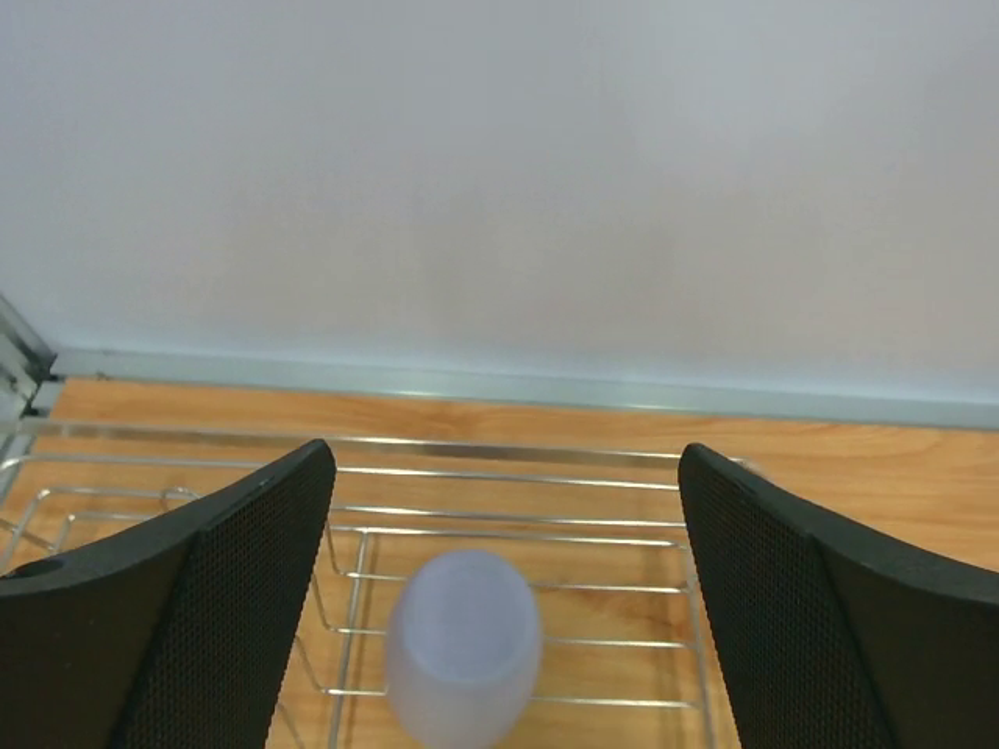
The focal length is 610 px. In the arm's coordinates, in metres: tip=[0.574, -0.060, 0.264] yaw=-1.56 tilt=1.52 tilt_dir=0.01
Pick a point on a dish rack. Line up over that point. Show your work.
Dish rack: at (626, 670)
Spot straight below the gripper: (487, 602)
Offset right in the image ≈ 0.085 m
Offset up in the image ≈ 0.005 m (as if seen from straight overhead; perspective puts the point's pixel below the landing spot)
Image right, in the arm's axes = (cos(yaw), sin(yaw)) = (cos(-1.56), sin(-1.56)) = (0.011, -1.000)
Image up, in the arm's axes = (-sin(yaw), cos(yaw)) = (1.000, 0.011)
Move = offset right × image right + offset up × image up = 0.085 × (0.011, -1.000) + 0.005 × (1.000, 0.011) = (0.006, -0.085) m
Goal = tip + move = (0.574, -0.060) + (0.006, -0.085) = (0.580, -0.145) m
Length of the move = √(0.006² + (-0.085)²) = 0.085 m
Lined up before moving (within 0.02 m)? 0.085 ≥ 0.02, so no
